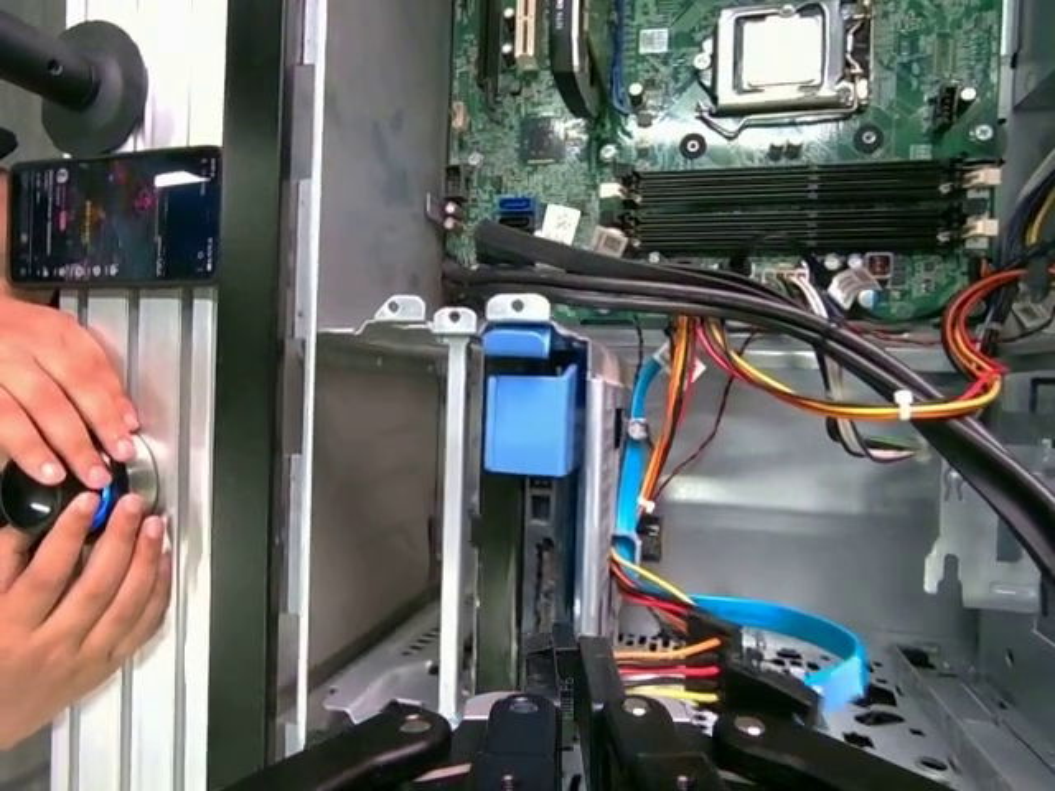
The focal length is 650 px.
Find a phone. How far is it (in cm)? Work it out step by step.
Position in the image: (129, 218)
Edges: (113, 155), (115, 285)
Span in pixels = √((115 - 113)² + (285 - 155)²) = 130 px
Actual span ≈ 7.9 cm
Distance from the camera = focal length · actual span / span in pixels = 650 · 7.9 / 130 = 39.5 cm
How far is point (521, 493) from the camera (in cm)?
18.1
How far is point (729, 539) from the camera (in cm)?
31.7
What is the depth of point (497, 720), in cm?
10.4
